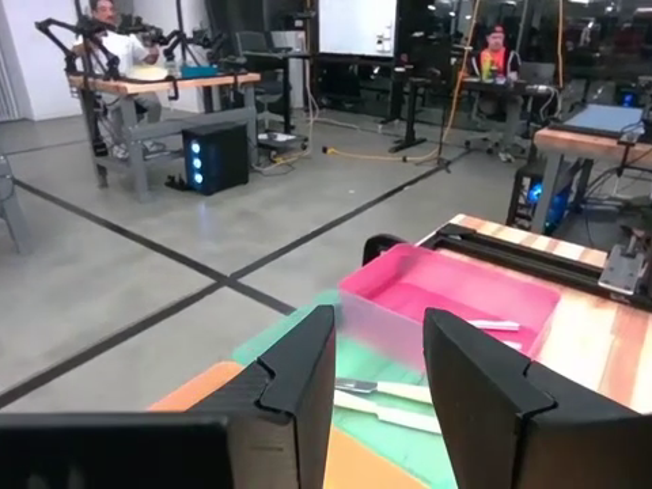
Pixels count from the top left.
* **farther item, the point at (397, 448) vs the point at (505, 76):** The point at (505, 76)
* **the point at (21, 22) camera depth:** 465 cm
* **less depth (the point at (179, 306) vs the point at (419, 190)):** The point at (179, 306)
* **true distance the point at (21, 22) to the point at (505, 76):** 486 cm
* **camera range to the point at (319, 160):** 410 cm
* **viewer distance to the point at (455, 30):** 372 cm
